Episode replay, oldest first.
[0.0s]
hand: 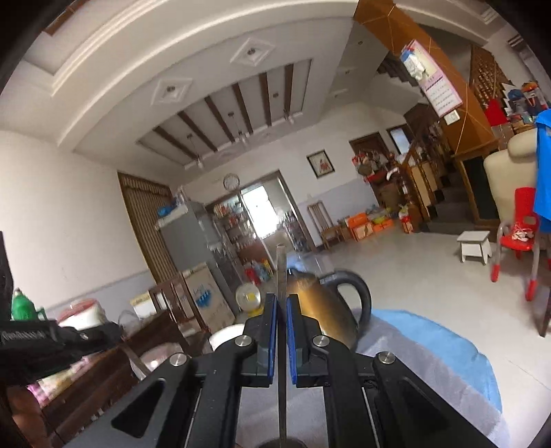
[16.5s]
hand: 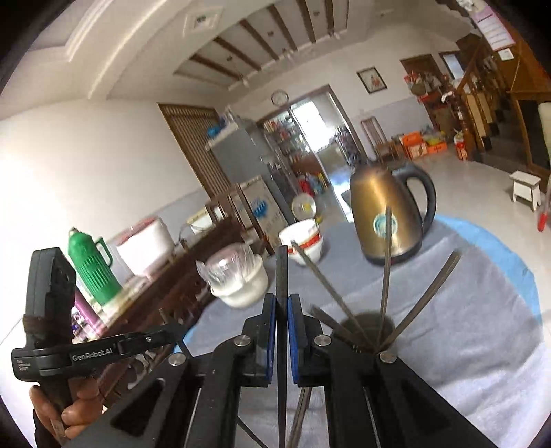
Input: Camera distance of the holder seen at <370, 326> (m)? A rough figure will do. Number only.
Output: 0.3
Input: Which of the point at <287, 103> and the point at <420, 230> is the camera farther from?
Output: point at <287, 103>
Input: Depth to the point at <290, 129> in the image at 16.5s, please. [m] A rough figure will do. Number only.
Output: 4.1
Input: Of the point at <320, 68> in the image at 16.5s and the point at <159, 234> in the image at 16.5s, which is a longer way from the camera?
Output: point at <320, 68> in the image at 16.5s
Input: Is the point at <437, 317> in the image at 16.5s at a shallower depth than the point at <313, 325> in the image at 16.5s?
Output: no
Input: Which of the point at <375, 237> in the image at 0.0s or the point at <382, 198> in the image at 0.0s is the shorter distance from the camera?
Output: point at <375, 237> in the image at 0.0s
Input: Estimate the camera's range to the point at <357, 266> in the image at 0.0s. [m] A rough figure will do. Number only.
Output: 2.7
